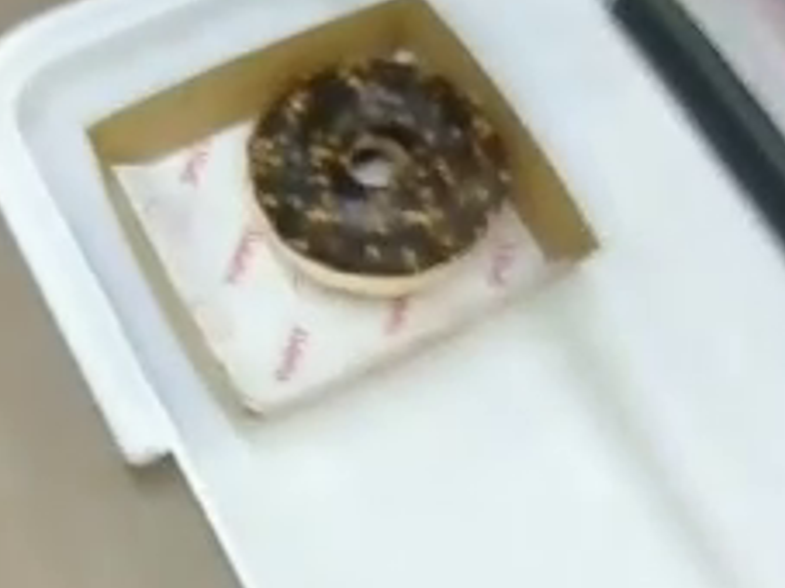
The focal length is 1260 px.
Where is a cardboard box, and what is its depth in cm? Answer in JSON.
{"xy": [167, 136], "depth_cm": 46.5}
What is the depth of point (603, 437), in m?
0.43
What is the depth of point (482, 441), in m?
0.43
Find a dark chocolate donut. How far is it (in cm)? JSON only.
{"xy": [375, 164], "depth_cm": 44.7}
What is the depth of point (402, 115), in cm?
44.9
